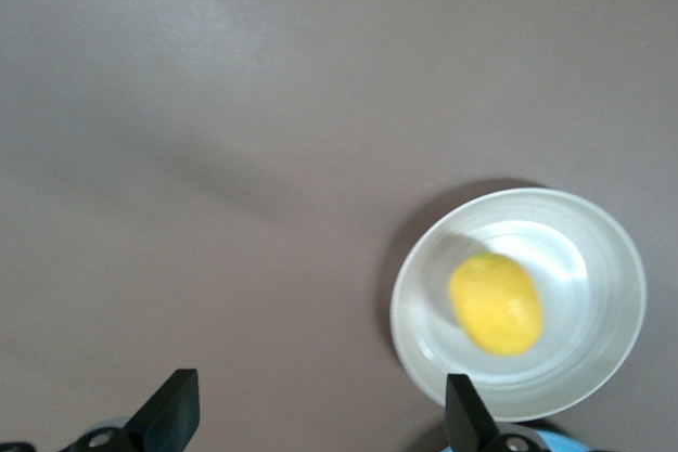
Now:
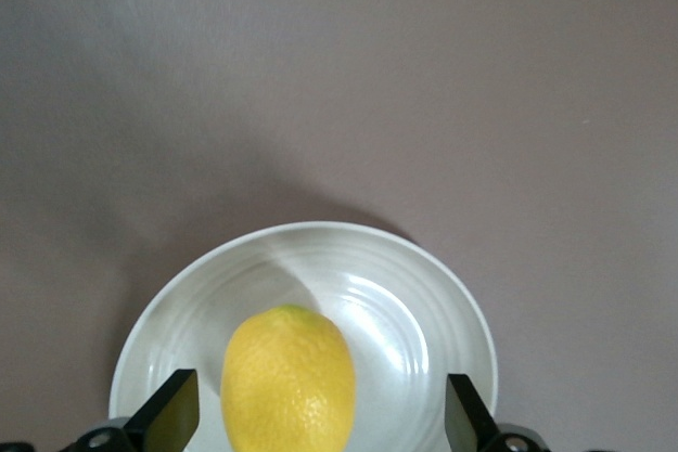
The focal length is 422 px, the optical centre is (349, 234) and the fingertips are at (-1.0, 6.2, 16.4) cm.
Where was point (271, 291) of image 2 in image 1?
[458, 249]
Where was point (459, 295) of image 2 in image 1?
[586, 210]
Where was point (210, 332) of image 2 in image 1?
[432, 285]
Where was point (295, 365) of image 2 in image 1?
[495, 285]
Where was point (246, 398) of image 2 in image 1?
[474, 311]
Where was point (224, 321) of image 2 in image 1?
[438, 277]
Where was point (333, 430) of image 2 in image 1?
[531, 315]
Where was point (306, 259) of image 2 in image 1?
[473, 223]
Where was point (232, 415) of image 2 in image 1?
[469, 323]
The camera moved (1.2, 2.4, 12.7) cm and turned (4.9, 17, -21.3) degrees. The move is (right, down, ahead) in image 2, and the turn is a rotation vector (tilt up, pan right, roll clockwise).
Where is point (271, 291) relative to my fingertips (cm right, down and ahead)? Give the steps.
Match in image 1: (458, 249)
Lens distortion: small
Without the rotation = (458, 249) rotated by (-4.9, -17, 21.3) degrees = (314, 299)
Disparity in x = 314 - 271 = 43 px
Pixels from centre = 314 - 349 = -35 px
Depth = (focal length × move right - pixels from centre × move ahead) / disparity = (422 × 1.2 - (-35) × 12.7) / 43 = (506.4 - (-444.5)) / 43 = 950.9 / 43 = 22.1 cm
Right of the camera = (x - centre x) × depth / focal length = (271 - 349) × 22.1 / 422 = -4.1 cm
Down from the camera = (y - centre y) × depth / focal length = (291 - 234) × 22.1 / 422 = 3.0 cm
From the fingertips = (right, down, depth) - fingertips = (-4.1, 3.0, 22.1) - (-1.0, 6.2, 16.4) = (-3.1, -3.2, 5.7) cm
Between the fingers? no
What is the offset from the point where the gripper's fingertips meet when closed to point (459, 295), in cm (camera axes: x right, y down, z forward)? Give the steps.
Match in image 1: (586, 210)
Lens distortion: small, but the point shifts too little to triangulate reliably
Estimated depth ≈ 22.2 cm
Right of the camera = (x - centre x) × depth / focal length = (459 - 349) × 22.2 / 422 = 5.8 cm
Down from the camera = (y - centre y) × depth / focal length = (295 - 234) × 22.2 / 422 = 3.2 cm
From the fingertips = (right, down, depth) - fingertips = (5.8, 3.2, 22.2) - (-1.0, 6.2, 16.4) = (6.8, -3.0, 5.8) cm
Between the fingers? no
